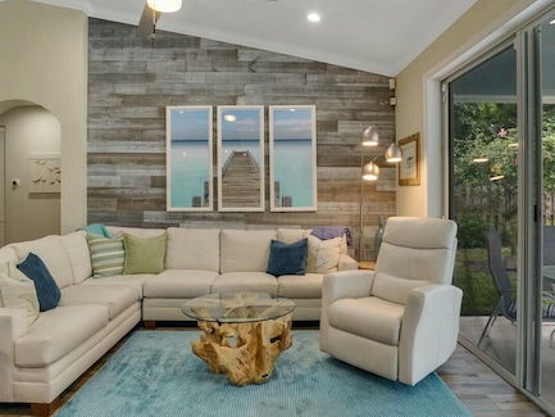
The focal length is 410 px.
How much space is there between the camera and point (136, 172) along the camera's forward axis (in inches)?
195

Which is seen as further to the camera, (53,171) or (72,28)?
(53,171)

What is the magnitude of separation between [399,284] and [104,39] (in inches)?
171

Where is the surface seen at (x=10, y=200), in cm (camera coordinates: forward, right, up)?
(590, -384, 12)

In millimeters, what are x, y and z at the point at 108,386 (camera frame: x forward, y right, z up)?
(2735, -1110, -1164)

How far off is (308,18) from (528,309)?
3.19 metres

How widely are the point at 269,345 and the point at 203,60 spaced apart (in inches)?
139

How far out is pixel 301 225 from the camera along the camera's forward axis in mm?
4997

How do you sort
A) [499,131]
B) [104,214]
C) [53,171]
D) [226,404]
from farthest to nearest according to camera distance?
1. [53,171]
2. [104,214]
3. [499,131]
4. [226,404]

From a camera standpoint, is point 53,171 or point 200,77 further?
point 53,171

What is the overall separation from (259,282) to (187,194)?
160cm

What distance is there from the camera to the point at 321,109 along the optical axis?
4.94 metres

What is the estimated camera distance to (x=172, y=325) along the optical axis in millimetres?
4073

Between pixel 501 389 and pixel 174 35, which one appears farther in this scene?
pixel 174 35

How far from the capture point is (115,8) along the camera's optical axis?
4.67 m

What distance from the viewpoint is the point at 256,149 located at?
494 centimetres

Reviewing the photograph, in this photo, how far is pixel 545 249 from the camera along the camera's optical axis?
101 inches

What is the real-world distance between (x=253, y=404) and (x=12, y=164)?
5.30 metres

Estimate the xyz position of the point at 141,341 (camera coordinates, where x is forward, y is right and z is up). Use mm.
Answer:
(3576, -1170, -1143)

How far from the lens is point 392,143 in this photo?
498 cm

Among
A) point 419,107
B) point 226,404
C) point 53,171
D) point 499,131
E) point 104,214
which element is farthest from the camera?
point 53,171

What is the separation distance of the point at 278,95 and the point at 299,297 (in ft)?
7.94

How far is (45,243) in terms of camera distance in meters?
3.67
